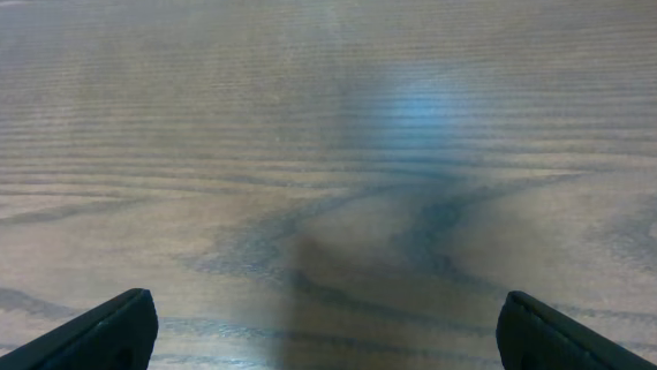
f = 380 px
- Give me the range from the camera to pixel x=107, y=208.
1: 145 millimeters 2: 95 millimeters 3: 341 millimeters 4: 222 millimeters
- 4
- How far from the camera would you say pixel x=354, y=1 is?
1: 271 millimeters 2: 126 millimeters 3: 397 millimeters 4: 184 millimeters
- 1
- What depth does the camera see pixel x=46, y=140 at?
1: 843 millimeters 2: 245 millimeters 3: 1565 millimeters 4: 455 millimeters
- 2
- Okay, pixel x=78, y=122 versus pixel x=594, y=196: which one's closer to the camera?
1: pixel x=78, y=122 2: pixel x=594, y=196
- 2
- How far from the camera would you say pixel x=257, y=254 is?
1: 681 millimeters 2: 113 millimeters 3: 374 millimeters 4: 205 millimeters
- 4
